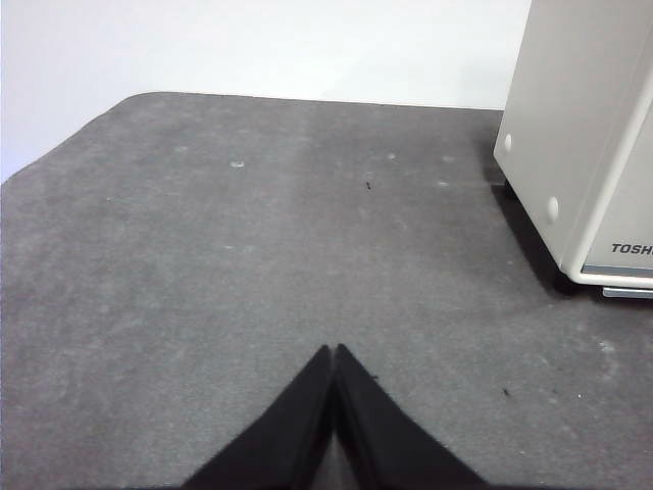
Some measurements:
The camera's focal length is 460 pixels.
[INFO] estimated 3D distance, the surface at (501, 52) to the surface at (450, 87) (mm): 79
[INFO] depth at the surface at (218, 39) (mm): 640
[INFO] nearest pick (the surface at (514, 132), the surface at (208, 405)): surface at (208, 405)
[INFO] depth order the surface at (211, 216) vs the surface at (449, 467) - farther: surface at (211, 216)
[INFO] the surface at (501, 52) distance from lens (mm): 646
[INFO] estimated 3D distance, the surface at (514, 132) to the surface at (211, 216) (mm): 276
